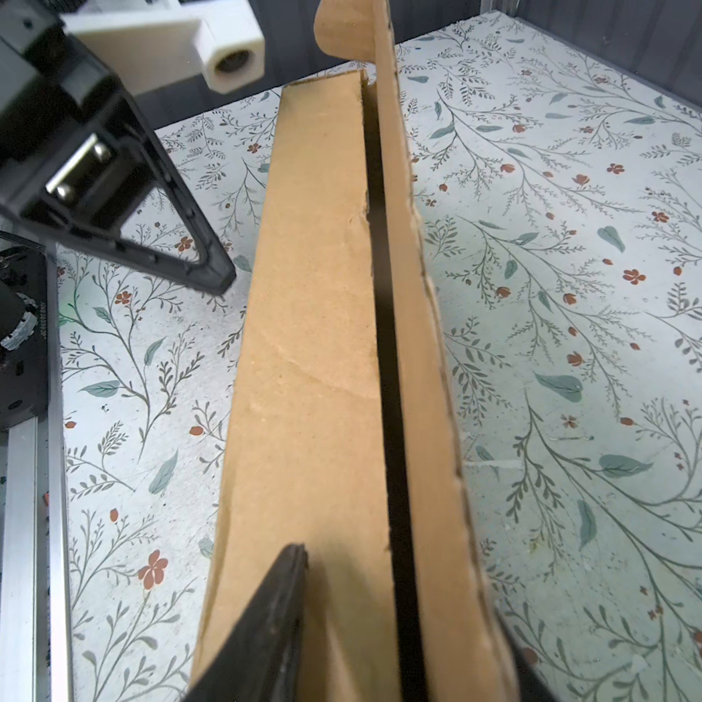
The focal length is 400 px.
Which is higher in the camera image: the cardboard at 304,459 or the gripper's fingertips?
The cardboard at 304,459.

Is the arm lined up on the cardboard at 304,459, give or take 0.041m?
Yes.

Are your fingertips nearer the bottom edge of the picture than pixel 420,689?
No.

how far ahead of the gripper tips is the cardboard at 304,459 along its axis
Roughly 2.8cm.

